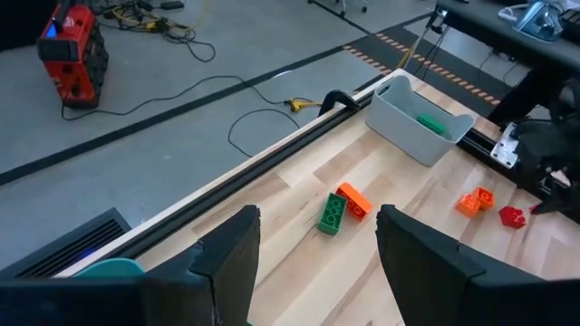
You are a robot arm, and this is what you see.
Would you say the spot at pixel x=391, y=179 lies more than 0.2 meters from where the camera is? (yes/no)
Yes
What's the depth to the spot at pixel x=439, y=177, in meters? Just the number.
0.60
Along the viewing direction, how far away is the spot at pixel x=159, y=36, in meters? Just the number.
2.27
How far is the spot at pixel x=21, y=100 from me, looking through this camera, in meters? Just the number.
1.61
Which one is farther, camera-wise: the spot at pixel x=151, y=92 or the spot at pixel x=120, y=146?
spot at pixel x=151, y=92
